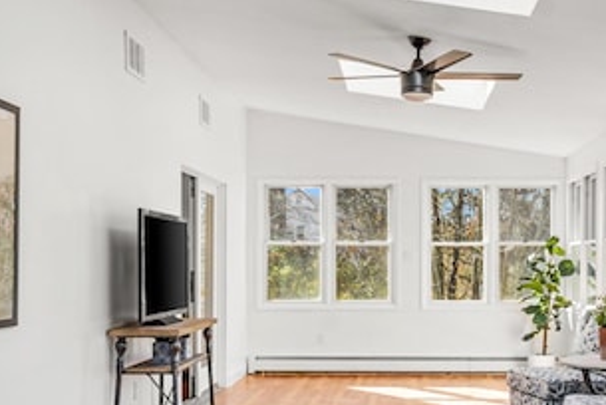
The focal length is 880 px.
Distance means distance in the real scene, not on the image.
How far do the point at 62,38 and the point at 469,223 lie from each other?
6033mm

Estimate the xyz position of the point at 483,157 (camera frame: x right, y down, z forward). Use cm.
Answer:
(202, -50, 969)

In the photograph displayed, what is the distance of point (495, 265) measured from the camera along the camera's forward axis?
967 centimetres

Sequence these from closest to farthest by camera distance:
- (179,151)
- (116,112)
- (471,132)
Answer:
(116,112)
(179,151)
(471,132)

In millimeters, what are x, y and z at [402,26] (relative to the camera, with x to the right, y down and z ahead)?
(632, -1103, 5562)

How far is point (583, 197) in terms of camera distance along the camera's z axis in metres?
8.69

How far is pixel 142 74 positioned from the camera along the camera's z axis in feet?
19.5

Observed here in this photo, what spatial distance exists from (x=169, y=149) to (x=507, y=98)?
279 cm

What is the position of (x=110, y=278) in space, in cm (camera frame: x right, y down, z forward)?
(-114, 46, 533)

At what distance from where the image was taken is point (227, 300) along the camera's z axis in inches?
346

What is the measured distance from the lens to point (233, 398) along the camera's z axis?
313 inches

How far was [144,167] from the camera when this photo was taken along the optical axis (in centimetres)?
601

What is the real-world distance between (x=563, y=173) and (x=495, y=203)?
0.82 m

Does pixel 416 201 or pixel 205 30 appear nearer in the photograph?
pixel 205 30

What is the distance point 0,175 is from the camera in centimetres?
394

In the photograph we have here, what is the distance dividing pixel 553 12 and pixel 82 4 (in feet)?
8.40

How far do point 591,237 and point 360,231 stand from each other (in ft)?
8.59

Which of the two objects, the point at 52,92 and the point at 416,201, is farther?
the point at 416,201

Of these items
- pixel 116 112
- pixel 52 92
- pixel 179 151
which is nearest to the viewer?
pixel 52 92

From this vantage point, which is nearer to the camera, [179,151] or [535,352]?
[179,151]

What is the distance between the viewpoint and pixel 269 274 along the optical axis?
9.88m

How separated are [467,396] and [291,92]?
3285mm

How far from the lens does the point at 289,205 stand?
9.92 m
